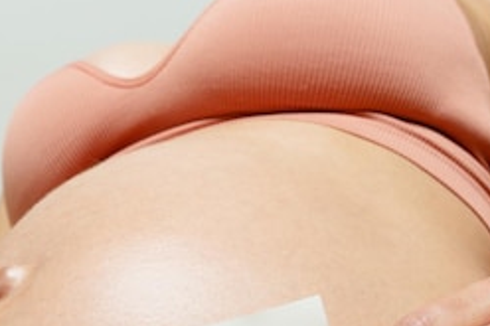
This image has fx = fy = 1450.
the pink sports bra camera depth: 743 mm
